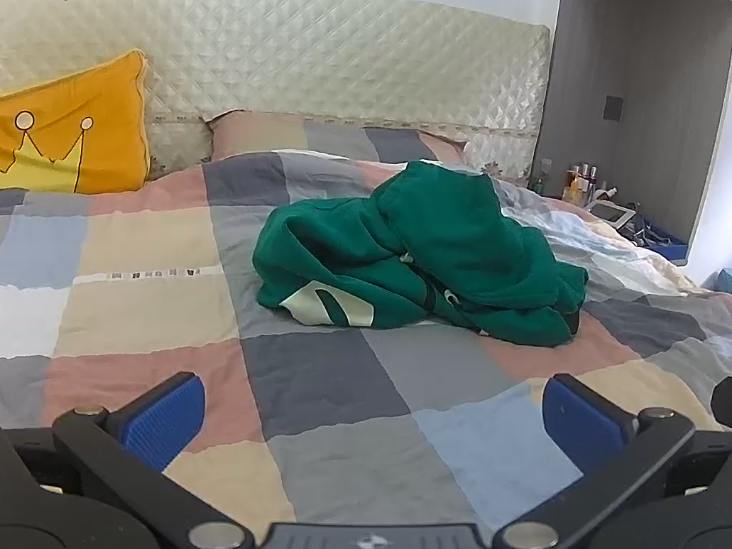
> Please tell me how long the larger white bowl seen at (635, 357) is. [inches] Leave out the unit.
not in the image
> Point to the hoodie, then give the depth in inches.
(422, 253), 31.8 inches
